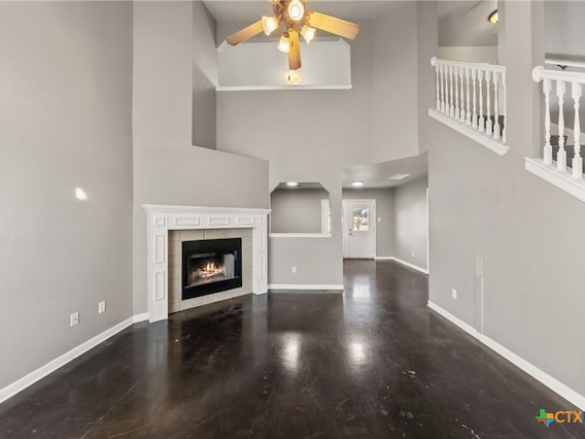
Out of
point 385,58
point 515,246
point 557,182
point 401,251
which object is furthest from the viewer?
point 401,251

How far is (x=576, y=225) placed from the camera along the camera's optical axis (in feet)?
6.08

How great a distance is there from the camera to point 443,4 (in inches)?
152

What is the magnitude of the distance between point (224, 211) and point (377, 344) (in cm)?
283

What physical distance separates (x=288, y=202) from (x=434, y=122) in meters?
4.43

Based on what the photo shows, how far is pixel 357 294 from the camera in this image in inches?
183

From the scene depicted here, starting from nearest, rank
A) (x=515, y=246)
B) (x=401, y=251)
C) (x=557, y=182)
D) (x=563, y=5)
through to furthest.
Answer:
(x=557, y=182), (x=515, y=246), (x=563, y=5), (x=401, y=251)

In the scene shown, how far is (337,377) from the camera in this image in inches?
86.6

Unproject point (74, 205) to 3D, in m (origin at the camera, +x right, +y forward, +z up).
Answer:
(-2.14, 2.65, 0.14)

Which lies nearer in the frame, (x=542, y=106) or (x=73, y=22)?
(x=542, y=106)

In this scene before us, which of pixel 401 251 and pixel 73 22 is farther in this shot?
pixel 401 251

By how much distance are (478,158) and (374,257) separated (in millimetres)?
5986

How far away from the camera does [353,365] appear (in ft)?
7.82

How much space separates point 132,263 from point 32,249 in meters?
1.30

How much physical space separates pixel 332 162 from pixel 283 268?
84.2 inches

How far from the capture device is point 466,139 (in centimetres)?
306

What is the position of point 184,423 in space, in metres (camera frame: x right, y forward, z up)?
(-0.69, 1.73, -1.31)

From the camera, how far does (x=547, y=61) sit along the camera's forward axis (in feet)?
10.1

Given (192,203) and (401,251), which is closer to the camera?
(192,203)

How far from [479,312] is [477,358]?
54cm

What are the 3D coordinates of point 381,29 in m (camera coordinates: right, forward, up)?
(1.53, 4.57, 3.25)

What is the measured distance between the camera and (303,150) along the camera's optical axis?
191 inches

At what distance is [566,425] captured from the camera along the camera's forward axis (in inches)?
67.0
